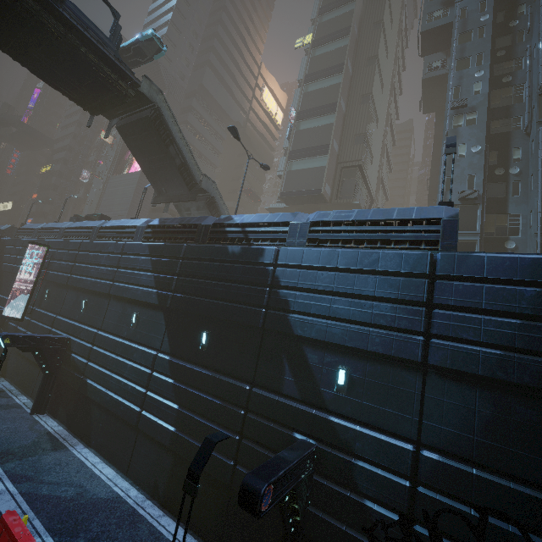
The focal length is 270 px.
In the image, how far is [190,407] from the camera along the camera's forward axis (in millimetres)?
12086

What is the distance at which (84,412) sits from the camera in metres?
16.0

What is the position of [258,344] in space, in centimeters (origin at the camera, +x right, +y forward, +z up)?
(-52, 1149, -311)

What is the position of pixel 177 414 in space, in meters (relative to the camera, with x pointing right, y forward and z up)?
(-4.27, 12.36, -6.55)

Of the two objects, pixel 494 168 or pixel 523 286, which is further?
pixel 494 168

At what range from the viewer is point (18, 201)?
71.4 m

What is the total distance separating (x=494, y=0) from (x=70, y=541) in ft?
157

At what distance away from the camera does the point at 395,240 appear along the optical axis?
1017cm

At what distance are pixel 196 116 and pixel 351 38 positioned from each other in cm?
2634

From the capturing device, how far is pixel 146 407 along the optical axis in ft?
44.0

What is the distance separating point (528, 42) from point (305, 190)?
22858 mm

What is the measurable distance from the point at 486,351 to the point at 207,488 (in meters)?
11.3

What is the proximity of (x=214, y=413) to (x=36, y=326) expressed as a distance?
19.0m

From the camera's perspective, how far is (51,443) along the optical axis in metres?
14.6

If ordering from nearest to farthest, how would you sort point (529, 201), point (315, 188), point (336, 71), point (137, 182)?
point (529, 201) < point (315, 188) < point (336, 71) < point (137, 182)

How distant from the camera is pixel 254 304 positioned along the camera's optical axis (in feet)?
39.1

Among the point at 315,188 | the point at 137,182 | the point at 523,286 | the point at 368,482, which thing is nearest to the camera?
the point at 523,286

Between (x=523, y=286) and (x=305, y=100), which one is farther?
(x=305, y=100)

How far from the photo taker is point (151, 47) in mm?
20781

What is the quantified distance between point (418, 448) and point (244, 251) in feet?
32.0

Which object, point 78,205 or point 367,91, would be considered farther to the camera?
point 78,205

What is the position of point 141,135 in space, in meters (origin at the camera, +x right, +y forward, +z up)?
(-9.54, 19.89, 9.91)

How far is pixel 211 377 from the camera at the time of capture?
39.3 feet
